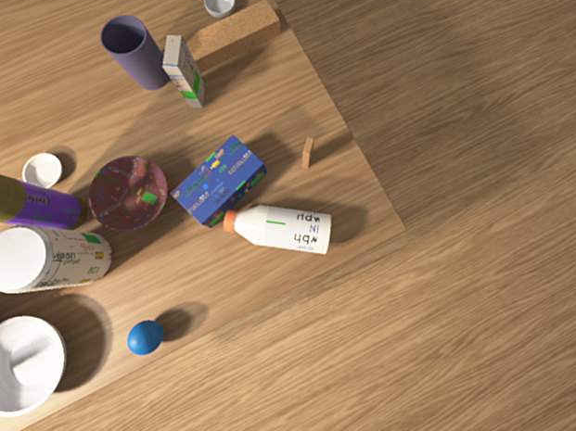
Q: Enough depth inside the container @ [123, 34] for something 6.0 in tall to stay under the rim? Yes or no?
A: No.
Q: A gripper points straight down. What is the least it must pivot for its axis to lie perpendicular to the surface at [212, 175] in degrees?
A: 0°.
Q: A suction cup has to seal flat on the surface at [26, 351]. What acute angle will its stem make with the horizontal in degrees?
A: 90°.
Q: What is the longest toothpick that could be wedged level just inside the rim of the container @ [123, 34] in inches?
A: 2.3 in.
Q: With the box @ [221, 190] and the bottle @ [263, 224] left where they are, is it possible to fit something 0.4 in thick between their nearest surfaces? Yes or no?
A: No.
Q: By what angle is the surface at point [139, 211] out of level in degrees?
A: 1°.
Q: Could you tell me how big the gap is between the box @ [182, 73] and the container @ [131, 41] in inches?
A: 1.5 in.
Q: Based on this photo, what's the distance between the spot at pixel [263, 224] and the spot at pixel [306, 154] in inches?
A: 4.4 in.
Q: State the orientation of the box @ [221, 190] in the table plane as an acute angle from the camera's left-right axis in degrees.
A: 46°.
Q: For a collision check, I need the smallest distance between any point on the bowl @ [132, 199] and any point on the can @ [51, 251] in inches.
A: 0.9 in.
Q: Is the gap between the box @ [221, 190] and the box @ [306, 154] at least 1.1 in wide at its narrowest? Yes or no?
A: Yes.
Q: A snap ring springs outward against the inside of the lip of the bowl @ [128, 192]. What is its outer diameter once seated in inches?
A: 4.1 in.
